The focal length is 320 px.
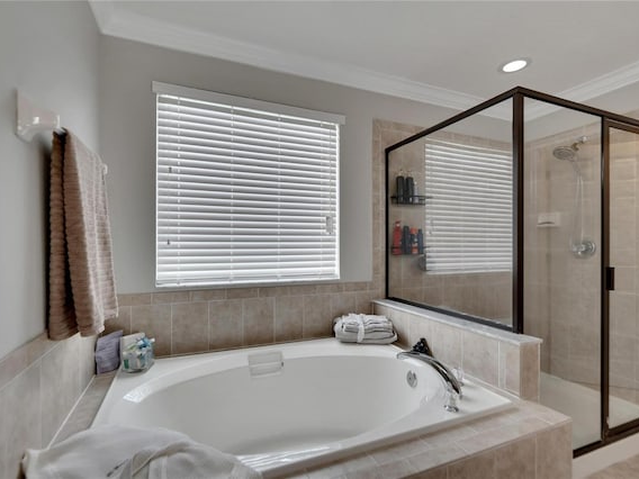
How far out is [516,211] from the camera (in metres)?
1.52

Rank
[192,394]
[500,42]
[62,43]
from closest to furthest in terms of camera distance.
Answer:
[62,43] < [192,394] < [500,42]

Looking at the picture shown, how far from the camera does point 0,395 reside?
0.75 meters

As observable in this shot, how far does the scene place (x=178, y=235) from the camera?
1.86 m

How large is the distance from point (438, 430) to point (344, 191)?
60.6 inches

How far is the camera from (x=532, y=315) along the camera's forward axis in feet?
5.66

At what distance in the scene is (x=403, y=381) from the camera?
5.72 feet

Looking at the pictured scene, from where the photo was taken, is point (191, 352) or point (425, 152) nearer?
point (191, 352)

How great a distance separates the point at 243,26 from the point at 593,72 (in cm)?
242

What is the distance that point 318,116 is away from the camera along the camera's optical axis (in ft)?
7.12

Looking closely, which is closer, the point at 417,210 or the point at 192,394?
the point at 192,394

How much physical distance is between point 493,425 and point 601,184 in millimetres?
1504

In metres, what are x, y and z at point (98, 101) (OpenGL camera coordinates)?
(-1.17, 0.73, -1.68)

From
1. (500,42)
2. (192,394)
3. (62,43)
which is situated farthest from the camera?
(500,42)

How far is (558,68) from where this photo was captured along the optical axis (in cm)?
218

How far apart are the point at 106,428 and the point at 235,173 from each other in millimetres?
1399

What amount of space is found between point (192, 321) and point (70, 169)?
1.12 meters

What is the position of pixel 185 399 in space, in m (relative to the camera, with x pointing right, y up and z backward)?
(-0.66, -0.79, -1.57)

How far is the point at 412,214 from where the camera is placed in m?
2.31

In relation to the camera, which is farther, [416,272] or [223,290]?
[416,272]

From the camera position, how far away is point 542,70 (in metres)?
2.22

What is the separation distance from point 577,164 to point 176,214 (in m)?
2.46

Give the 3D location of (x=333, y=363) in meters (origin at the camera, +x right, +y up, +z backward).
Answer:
(0.08, -0.74, -1.88)
